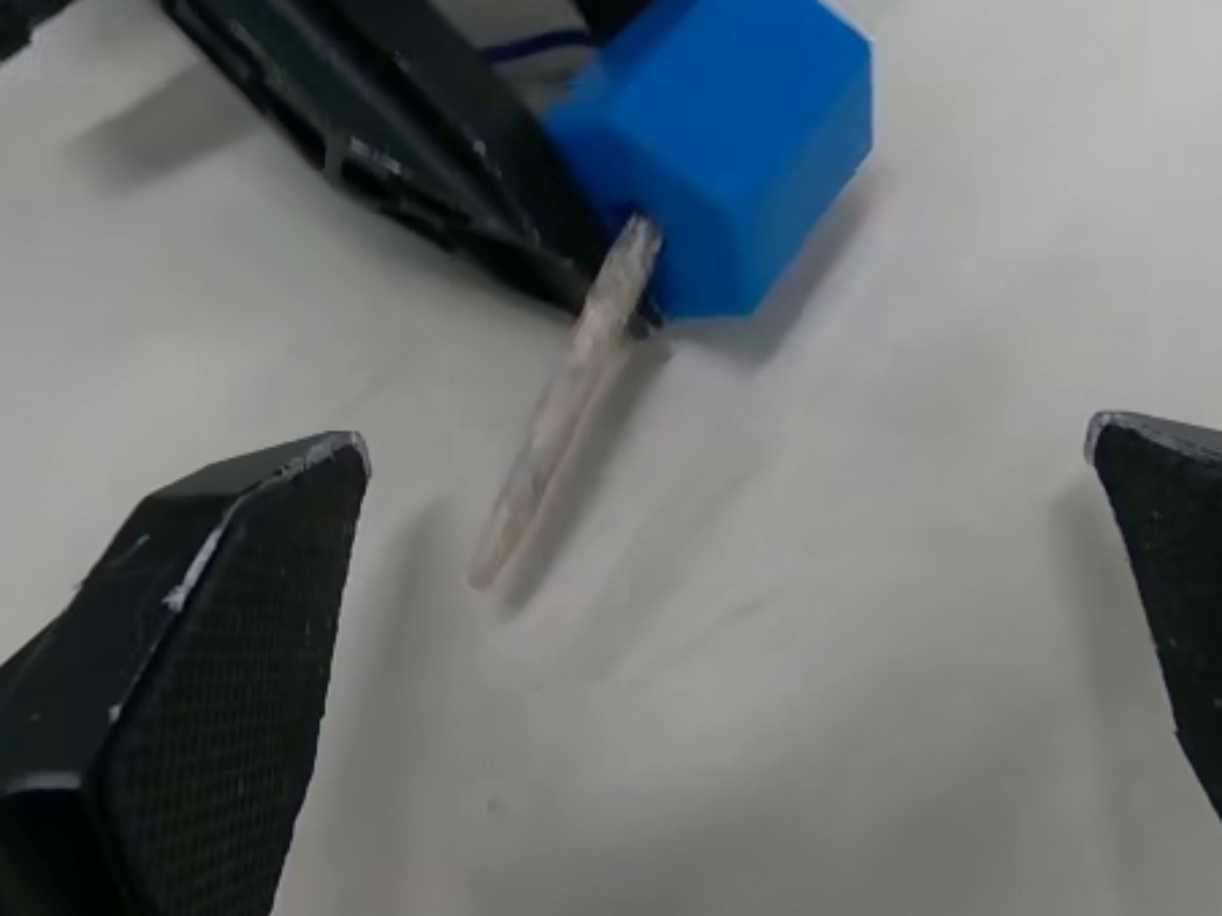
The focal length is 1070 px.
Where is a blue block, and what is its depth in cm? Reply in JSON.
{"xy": [716, 117], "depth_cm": 11.6}
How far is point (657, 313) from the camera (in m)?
0.129
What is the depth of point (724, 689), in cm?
11.3
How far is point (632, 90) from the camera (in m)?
0.115
